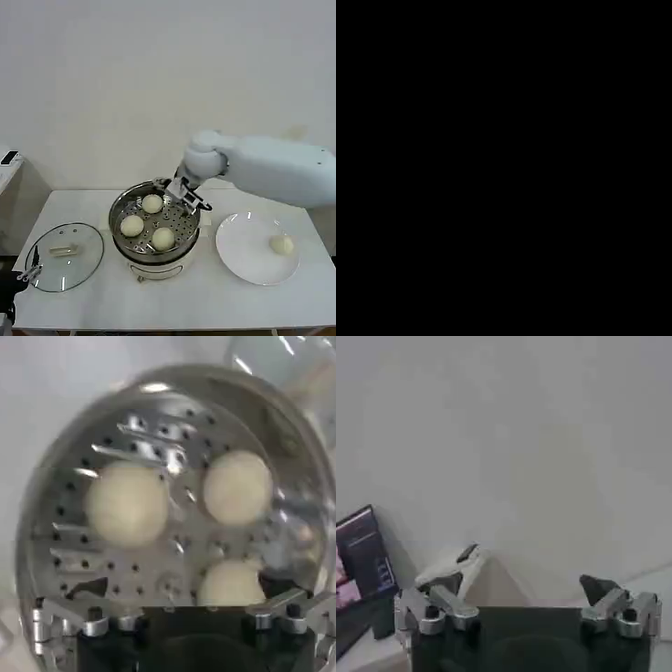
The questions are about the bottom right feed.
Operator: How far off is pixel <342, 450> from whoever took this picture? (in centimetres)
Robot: The camera is 84 centimetres from pixel <342, 450>.
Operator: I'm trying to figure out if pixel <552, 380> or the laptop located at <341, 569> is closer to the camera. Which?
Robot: Pixel <552, 380>, by the look of it.
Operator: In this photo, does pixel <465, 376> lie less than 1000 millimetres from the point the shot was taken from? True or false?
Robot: true
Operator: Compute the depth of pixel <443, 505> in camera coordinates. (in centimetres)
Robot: That's 78 centimetres.
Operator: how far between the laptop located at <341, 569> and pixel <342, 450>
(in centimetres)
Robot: Roughly 34 centimetres.
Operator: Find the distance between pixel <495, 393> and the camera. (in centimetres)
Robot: That's 68 centimetres.
